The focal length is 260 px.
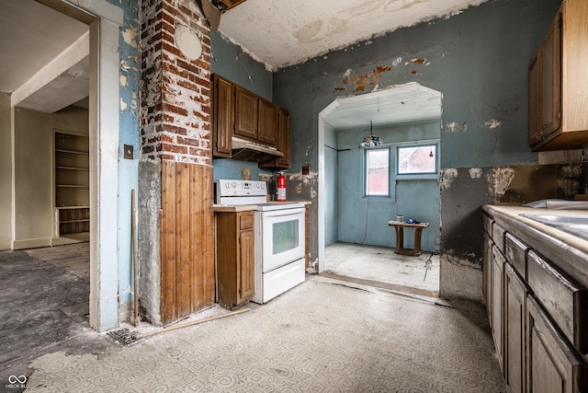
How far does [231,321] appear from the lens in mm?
2193

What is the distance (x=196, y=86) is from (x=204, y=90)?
0.09 metres

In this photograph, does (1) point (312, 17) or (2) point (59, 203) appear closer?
(1) point (312, 17)

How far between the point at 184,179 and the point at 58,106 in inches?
185

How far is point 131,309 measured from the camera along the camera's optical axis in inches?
85.5

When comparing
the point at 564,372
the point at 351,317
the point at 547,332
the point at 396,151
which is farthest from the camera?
the point at 396,151

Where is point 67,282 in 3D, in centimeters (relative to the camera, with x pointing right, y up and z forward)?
(-265, -100, 305)

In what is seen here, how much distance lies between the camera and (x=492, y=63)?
251 cm

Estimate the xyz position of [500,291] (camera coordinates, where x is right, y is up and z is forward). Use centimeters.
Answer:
(111, -51, 140)

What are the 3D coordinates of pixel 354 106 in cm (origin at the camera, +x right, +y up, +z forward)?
(105, 157, 456)

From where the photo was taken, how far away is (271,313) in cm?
235

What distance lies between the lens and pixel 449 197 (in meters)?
2.72

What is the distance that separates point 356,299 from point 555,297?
7.05ft

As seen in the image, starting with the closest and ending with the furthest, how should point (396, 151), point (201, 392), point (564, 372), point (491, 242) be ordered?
point (564, 372) → point (201, 392) → point (491, 242) → point (396, 151)

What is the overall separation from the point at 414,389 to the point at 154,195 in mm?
2188

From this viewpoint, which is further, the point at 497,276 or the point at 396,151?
the point at 396,151

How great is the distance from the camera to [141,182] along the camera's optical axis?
2186mm

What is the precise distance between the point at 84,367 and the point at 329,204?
490cm

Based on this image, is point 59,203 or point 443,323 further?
point 59,203

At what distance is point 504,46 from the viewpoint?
246 cm

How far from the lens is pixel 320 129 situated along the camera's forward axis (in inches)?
141

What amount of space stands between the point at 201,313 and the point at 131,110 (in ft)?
6.05

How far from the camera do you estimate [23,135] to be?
4.96m
